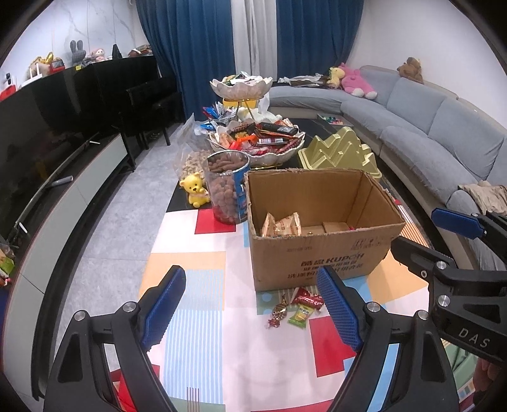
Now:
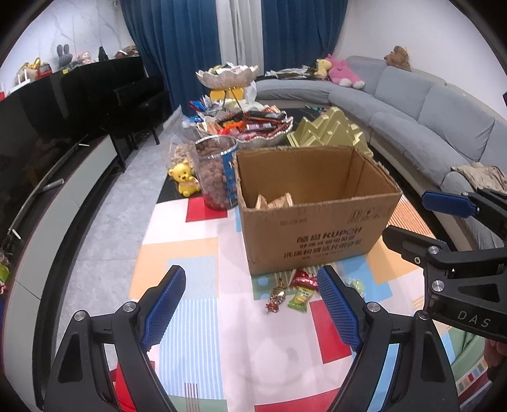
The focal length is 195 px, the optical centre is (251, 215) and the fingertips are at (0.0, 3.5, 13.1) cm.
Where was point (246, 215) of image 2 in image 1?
[255, 241]
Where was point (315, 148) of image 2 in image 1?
[325, 171]
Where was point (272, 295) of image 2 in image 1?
[274, 311]
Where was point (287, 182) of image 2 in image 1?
[296, 201]
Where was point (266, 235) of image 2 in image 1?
[272, 259]
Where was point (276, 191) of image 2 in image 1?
[284, 210]
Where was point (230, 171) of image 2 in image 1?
[241, 189]
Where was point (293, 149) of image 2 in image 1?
[303, 171]
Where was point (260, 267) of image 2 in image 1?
[265, 285]
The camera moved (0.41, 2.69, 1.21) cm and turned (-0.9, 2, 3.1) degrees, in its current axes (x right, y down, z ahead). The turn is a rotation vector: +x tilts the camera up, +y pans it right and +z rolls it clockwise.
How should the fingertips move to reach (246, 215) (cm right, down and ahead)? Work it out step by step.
In image 1: (255, 241)
Lens distortion: small
Without the rotation = (255, 241) rotated by (0.9, -2, -3.1) degrees = (250, 238)
Parallax in y = 238 - 215 = 23 px
Pixels from centre = 238 - 215 = 23 px
Depth = (focal length × move down - pixels from centre × move ahead) / parallax = (195 × 2.69 - 23 × 1.21) / 23 = (524.55 - 27.83) / 23 = 496.72 / 23 = 21.6 cm
Right of the camera = (x - centre x) × depth / focal length = (246 - 251) × 21.6 / 195 = -0.6 cm
Down from the camera = (y - centre y) × depth / focal length = (215 - 215) × 21.6 / 195 = 0.0 cm
From the fingertips = (right, down, depth) - fingertips = (-0.6, 0.0, 21.6) - (0.0, 3.5, 13.1) = (-0.6, -3.5, 8.5) cm
Between the fingers? no
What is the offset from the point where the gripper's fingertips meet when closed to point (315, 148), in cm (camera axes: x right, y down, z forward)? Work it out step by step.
In image 1: (325, 171)
Lens distortion: too large to triangulate
Depth ≈ 31.4 cm
Right of the camera ≈ 11.2 cm
Down from the camera ≈ -11.6 cm
From the fingertips = (right, down, depth) - fingertips = (11.2, -11.6, 31.4) - (0.0, 3.5, 13.1) = (11.2, -15.1, 18.3) cm
Between the fingers? no
